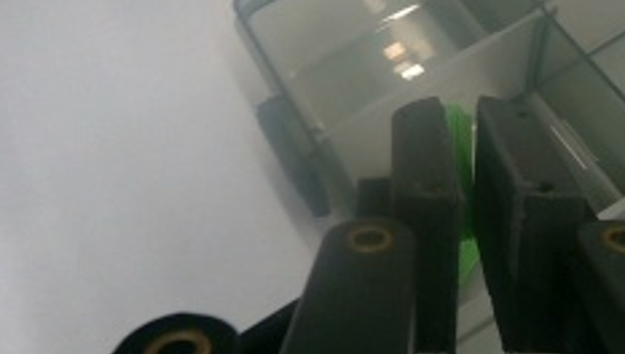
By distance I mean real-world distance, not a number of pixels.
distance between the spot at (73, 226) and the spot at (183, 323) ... 138 millimeters
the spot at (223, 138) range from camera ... 189 millimeters
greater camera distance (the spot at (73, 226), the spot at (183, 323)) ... The spot at (73, 226)
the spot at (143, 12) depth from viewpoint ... 215 millimeters
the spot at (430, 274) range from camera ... 78 millimeters
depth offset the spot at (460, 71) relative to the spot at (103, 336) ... -40 millimeters
